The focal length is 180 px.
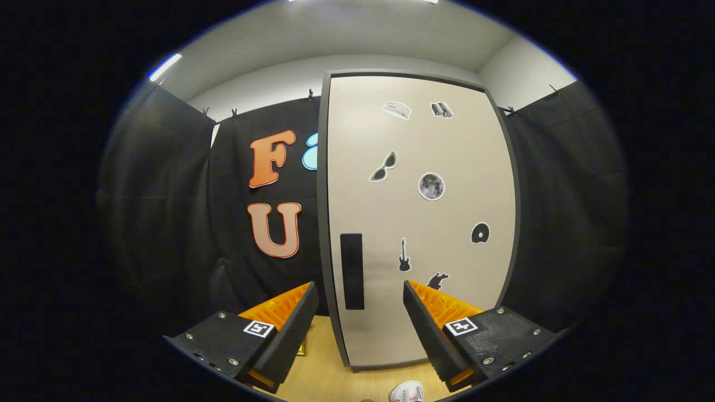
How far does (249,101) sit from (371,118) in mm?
1295

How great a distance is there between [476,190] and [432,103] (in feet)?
0.675

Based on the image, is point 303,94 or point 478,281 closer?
point 478,281

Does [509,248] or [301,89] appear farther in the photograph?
[301,89]

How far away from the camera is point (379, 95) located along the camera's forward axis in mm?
281

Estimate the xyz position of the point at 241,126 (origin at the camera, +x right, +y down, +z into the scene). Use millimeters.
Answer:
(-754, -585, 844)

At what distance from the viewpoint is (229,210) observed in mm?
856

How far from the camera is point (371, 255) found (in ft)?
0.936

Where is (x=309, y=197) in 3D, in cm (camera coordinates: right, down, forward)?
(-24.4, -5.7, 80.9)

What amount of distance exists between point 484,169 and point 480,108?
0.167 m

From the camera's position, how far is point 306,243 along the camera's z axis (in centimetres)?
82.4

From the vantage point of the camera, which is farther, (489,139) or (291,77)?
(291,77)

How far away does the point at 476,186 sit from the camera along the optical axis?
27.9cm

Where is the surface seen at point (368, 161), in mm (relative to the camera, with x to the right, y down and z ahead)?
(10, -85, 283)

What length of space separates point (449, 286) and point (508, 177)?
27.1cm

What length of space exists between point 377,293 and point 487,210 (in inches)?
10.31

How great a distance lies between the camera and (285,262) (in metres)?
0.844

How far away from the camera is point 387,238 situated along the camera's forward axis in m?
0.285

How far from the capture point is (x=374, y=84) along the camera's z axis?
0.280 meters

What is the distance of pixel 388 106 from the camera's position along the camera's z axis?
0.922 ft
